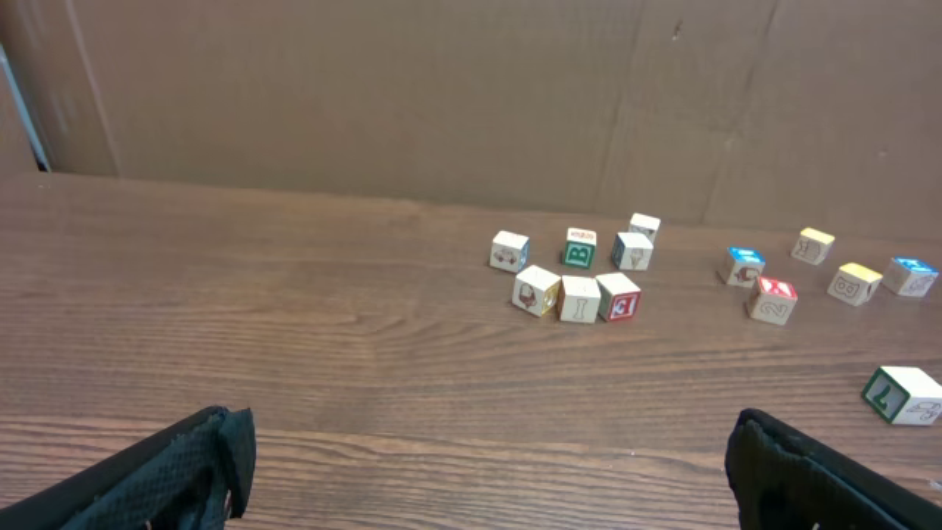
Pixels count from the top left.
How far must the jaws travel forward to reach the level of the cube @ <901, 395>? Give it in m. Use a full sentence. The forward distance from the fingertips along the tool axis to the cube @ <901, 395> is 0.19 metres.
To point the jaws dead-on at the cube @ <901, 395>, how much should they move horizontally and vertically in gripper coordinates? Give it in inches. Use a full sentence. The alignment correction needed for the cube @ <901, 395> in the gripper frame is 12 inches right and 6 inches down.
